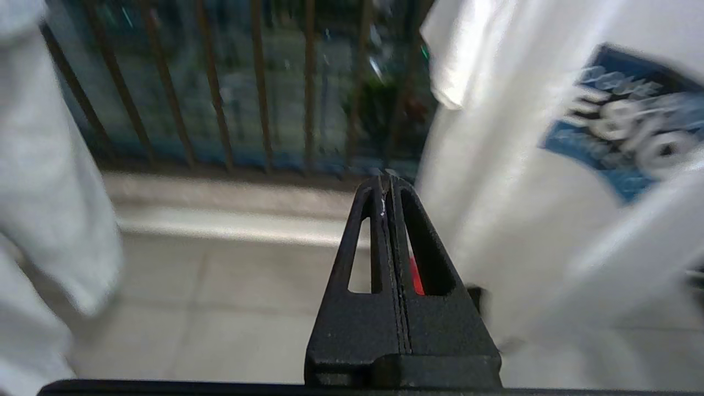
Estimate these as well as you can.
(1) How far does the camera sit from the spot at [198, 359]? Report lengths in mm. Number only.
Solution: 1184
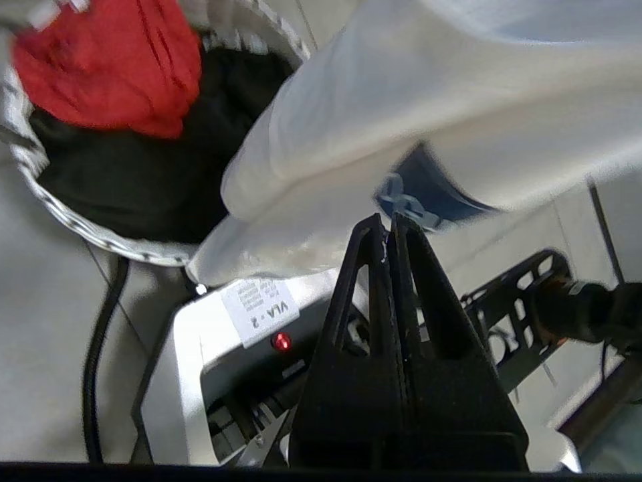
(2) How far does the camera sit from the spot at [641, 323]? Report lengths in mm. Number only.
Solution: 486
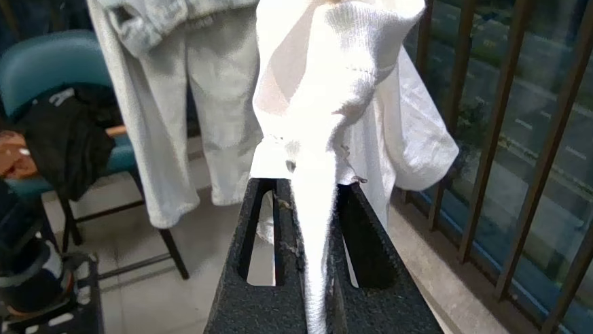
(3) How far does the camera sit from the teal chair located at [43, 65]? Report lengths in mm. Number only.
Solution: 1361
